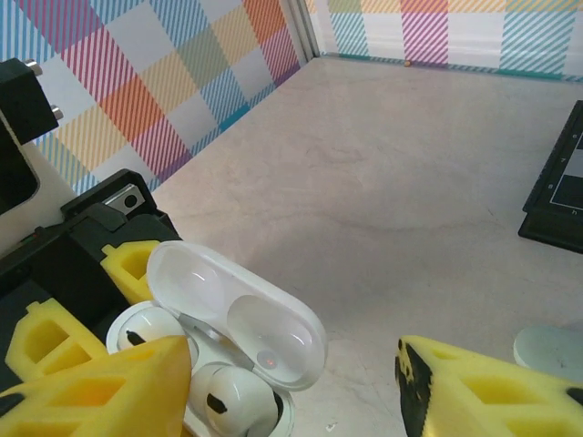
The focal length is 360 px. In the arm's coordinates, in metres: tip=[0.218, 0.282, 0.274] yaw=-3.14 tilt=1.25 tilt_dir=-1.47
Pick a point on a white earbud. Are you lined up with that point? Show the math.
White earbud: pixel (231, 398)
Spot straight below the gripper: (293, 354)
Error right in the image ≈ -0.012 m
Error up in the image ≈ -0.012 m
Image right, in the arm's axes = (cos(yaw), sin(yaw)) = (cos(-3.14), sin(-3.14)) = (-1.000, -0.002)
Image up, in the arm's axes = (-sin(yaw), cos(yaw)) = (0.002, -1.000)
Move = error right * image right + error up * image up = -0.012 * (-1.000, -0.002) + (-0.012) * (0.002, -1.000) = (0.012, 0.012) m
New position = tip + move = (0.218, 0.282) + (0.012, 0.012) = (0.230, 0.294) m
Length of the move = sqrt(0.012^2 + 0.012^2) = 0.017 m
Lined up (within 0.02 m)? 0.017 < 0.02, so yes
